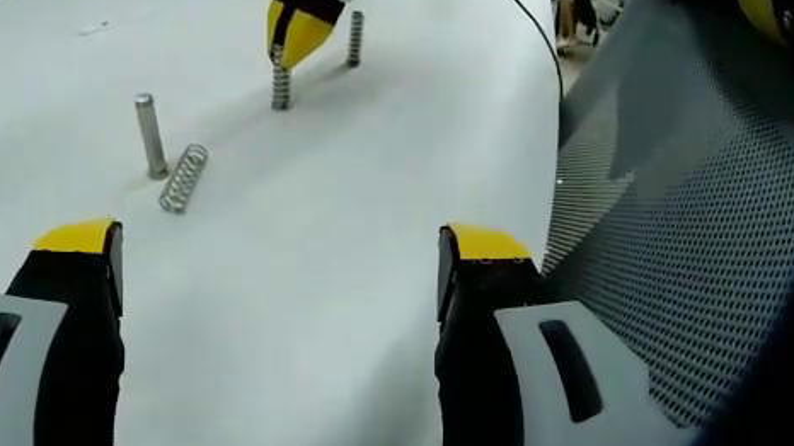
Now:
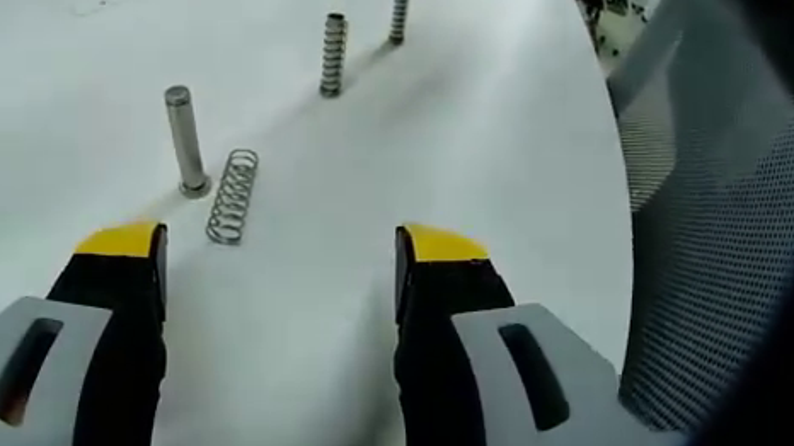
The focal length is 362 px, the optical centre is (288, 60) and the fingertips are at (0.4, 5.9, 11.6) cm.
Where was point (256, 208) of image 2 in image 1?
[202, 190]
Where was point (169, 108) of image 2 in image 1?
[138, 108]
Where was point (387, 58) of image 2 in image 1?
[341, 78]
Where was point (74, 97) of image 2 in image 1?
[70, 103]
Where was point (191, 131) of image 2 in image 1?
[155, 128]
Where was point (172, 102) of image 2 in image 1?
[140, 104]
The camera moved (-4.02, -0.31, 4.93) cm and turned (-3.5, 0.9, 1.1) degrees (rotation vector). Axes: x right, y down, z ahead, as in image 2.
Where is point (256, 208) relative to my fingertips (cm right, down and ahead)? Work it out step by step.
Same point in image 1: (202, 190)
Lens distortion: too large to triangulate
Depth ~ 16.3 cm
Right of the camera ~ -1.6 cm
Down from the camera ~ 7.1 cm
From the fingertips = (right, down, depth) - fingertips = (-1.6, 7.1, 16.3) - (0.4, 5.9, 11.6) = (-2.0, 1.2, 4.7) cm
Would the fingertips close on that exact spot? no
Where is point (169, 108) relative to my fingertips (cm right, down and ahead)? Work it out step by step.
Same point in image 1: (138, 108)
Lens distortion: too large to triangulate
Depth ~ 14.5 cm
Right of the camera ~ -5.0 cm
Down from the camera ~ 2.0 cm
From the fingertips = (right, down, depth) - fingertips = (-5.0, 2.0, 14.5) - (0.4, 5.9, 11.6) = (-5.4, -3.9, 2.9) cm
Would the fingertips close on that exact spot? no
